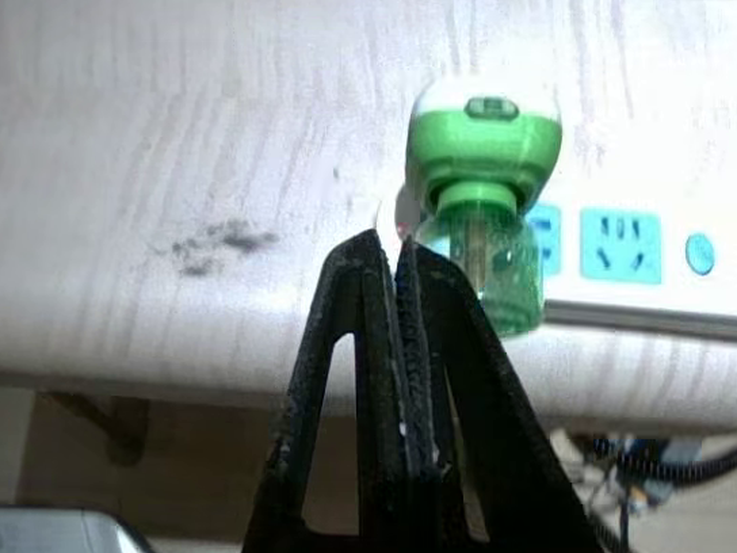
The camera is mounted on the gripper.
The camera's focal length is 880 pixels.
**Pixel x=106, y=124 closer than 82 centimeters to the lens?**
yes

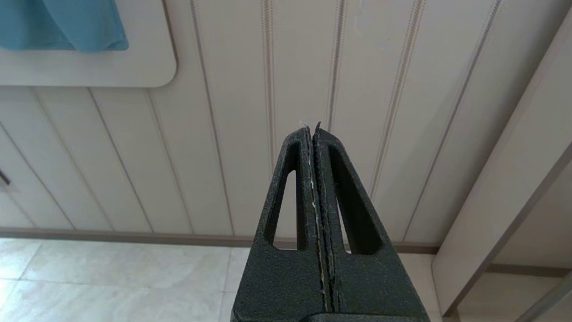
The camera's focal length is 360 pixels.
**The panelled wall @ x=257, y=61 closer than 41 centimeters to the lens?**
no

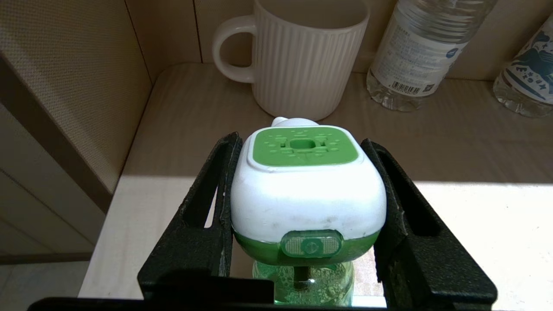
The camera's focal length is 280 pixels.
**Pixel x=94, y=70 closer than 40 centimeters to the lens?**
yes

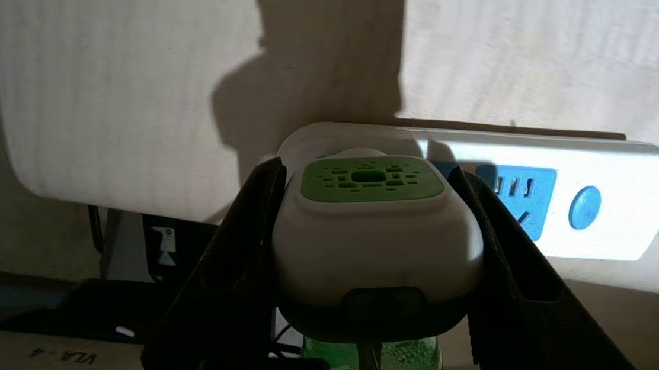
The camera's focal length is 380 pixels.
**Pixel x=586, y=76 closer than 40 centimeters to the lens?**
yes

